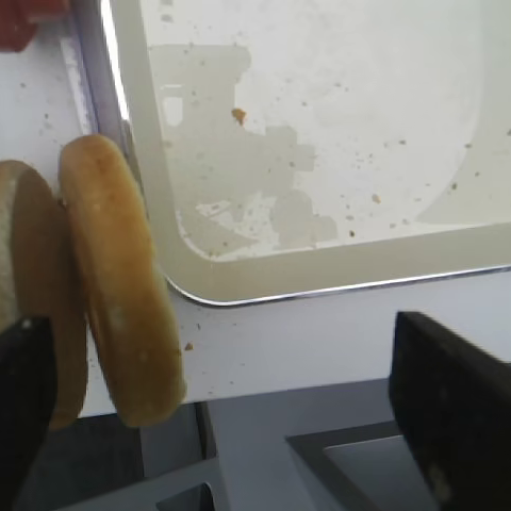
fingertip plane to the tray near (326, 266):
92mm
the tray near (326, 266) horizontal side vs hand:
Right
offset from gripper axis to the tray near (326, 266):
Right 44mm / down 22mm
